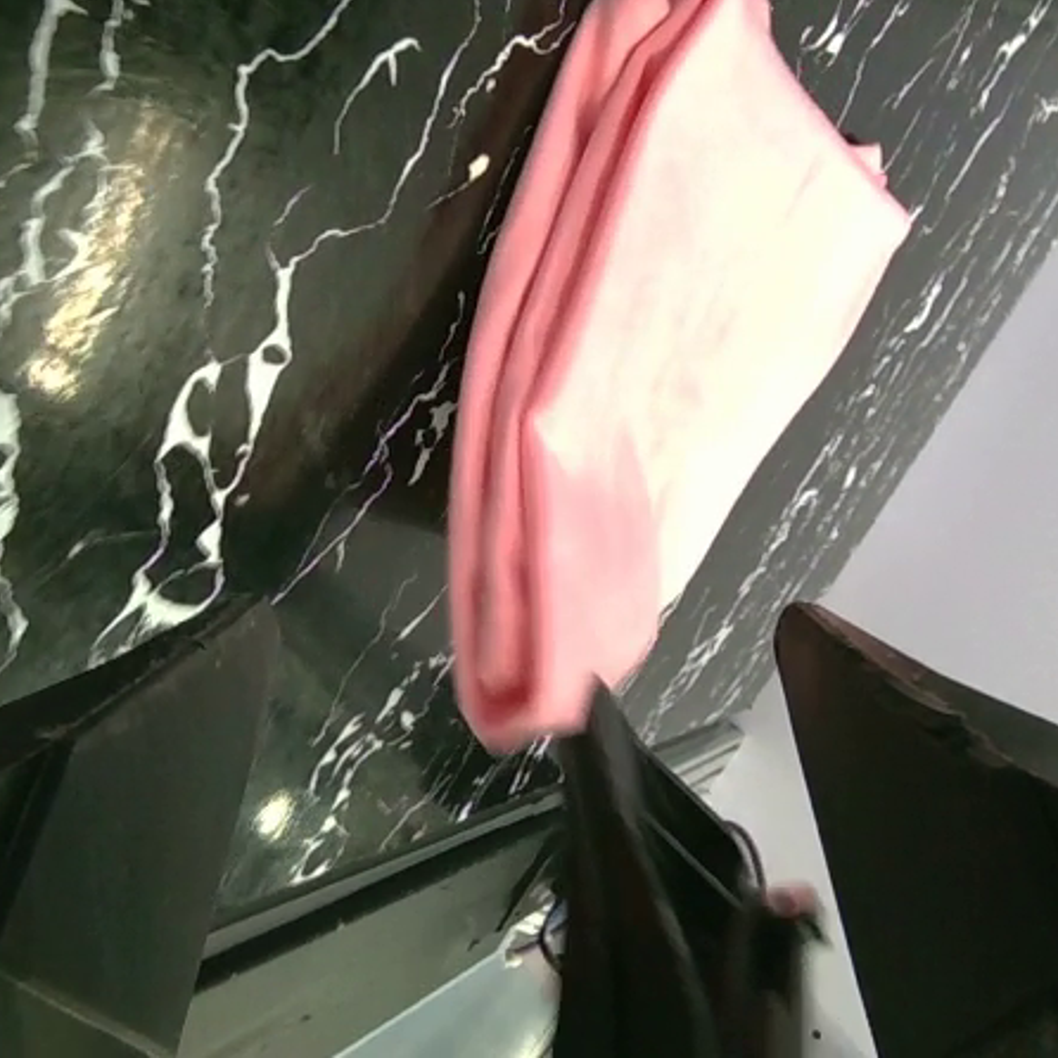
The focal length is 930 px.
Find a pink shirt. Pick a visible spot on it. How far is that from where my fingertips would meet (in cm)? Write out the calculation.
Where the fingertips would meet: at (525, 617), depth ≈ 14.9 cm
Pink shirt: at (677, 323), depth ≈ 28.6 cm
Forward = object depth − fingertip depth = 28.6 − 14.9 = 13.7 cm
Right of the fingertips ≈ 4.5 cm
Down from the fingertips ≈ -7.3 cm
Distance = √(forward² + right² + down²) = √(13.7² + 4.5² + (-7.3)²) = 16.2 cm
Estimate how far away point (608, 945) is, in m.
0.25
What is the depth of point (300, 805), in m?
0.32
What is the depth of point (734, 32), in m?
0.23
